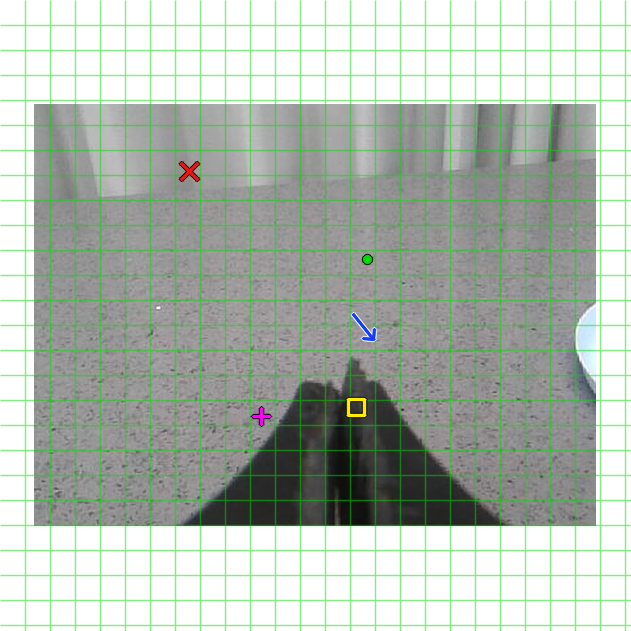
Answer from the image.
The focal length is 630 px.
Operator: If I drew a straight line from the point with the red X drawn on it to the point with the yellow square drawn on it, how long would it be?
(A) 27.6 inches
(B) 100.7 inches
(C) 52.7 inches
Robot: (A)
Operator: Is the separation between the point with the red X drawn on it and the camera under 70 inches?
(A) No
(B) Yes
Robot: (B)
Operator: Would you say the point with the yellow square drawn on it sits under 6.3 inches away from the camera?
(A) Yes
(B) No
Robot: (A)
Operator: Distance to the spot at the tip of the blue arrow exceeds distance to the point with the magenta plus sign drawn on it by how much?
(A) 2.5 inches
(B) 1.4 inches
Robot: (A)
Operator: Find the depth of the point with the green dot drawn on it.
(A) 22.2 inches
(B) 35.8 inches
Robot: (A)
